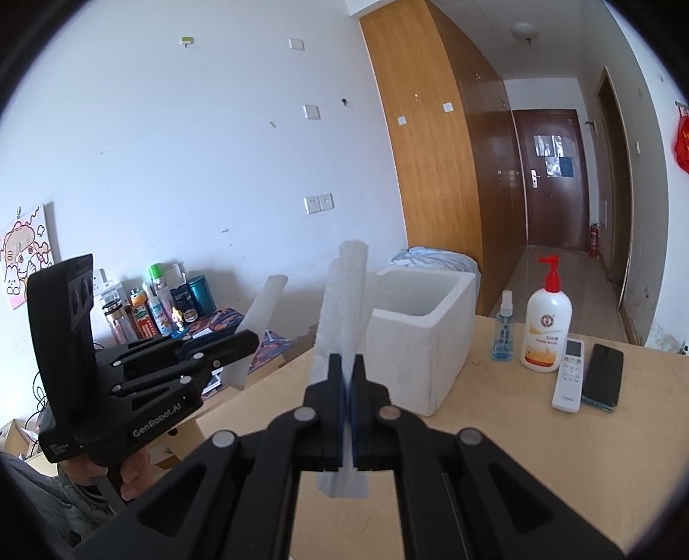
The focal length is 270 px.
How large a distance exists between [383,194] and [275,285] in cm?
163.1

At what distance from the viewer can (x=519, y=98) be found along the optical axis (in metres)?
2.337

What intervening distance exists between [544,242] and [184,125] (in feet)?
14.027

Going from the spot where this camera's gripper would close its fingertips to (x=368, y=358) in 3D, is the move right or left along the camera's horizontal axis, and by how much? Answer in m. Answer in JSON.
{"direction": "right", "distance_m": 0.033}

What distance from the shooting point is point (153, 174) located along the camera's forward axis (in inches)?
29.34

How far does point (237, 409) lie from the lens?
432 mm

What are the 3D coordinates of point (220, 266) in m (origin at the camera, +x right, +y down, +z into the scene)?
(-0.526, -0.115, 1.024)

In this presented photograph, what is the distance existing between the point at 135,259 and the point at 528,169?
4.302m

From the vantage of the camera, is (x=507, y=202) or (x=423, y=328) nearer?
(x=423, y=328)

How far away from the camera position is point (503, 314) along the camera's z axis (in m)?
0.390

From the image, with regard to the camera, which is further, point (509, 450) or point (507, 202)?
point (507, 202)

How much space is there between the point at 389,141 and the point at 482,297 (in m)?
1.296

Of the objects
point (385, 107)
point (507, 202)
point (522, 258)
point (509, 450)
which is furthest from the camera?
point (522, 258)

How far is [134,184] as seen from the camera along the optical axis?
0.699 metres

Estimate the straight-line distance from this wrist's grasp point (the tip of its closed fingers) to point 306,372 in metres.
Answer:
0.408

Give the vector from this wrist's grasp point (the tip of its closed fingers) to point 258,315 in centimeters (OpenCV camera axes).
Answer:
(-6.9, -1.9, 7.0)

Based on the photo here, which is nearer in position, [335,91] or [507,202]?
[335,91]

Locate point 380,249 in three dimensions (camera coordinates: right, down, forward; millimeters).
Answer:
(237, -293, 1736)

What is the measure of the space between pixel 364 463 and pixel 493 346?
0.440 m

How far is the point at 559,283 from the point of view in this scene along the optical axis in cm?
29.8

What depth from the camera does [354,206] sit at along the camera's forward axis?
151.0 cm

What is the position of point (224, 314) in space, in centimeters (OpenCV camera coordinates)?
(-44.1, 7.8, 89.0)

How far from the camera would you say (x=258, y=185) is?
3.550 ft

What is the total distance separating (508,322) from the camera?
384 mm

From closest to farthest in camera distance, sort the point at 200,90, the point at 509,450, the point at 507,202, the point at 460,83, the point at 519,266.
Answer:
1. the point at 509,450
2. the point at 200,90
3. the point at 460,83
4. the point at 507,202
5. the point at 519,266

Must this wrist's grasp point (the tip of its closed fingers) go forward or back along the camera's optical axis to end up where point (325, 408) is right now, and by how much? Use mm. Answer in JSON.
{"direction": "back", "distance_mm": 43}

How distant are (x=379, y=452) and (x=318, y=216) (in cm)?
136.1
